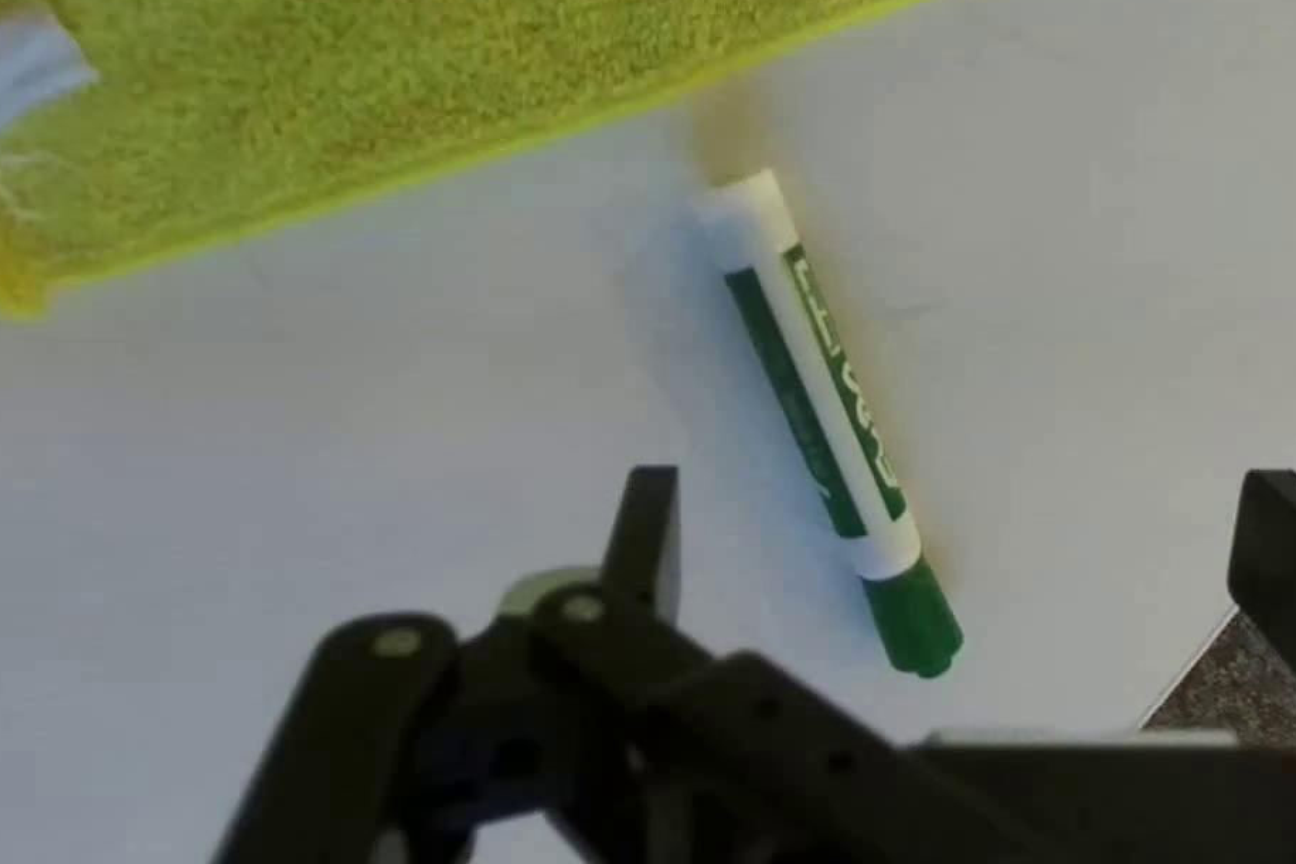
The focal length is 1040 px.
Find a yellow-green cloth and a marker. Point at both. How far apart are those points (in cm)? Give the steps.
Yellow-green cloth: pixel (419, 14), depth ≈ 21.0 cm
Marker: pixel (833, 410), depth ≈ 22.3 cm
Difference across the image ≈ 11.6 cm
Depth difference = 22.3 − 21.0 = 1.3 cm
Distance = √(difference across the image² + depth difference²) = √(11.6² + 1.3²) = 11.7 cm
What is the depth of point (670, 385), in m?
0.232
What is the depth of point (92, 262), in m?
0.219
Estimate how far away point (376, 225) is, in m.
0.221
